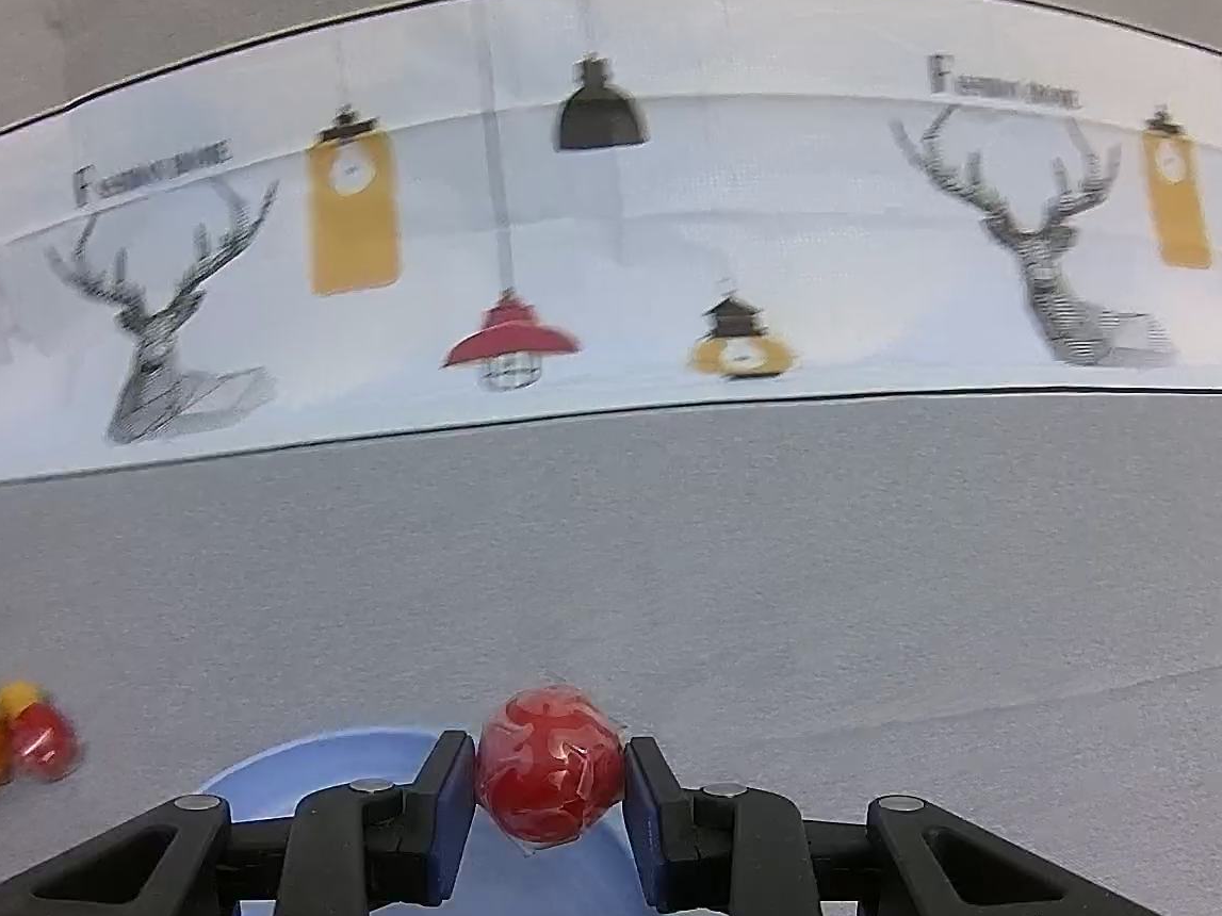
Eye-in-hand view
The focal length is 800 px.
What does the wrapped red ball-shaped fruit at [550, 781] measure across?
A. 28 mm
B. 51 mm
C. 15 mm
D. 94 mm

A. 28 mm

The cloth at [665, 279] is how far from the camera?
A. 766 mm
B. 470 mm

B. 470 mm

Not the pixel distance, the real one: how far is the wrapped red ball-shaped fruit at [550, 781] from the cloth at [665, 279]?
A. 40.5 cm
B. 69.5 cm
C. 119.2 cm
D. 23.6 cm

A. 40.5 cm

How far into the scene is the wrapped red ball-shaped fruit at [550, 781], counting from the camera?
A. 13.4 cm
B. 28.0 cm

A. 13.4 cm

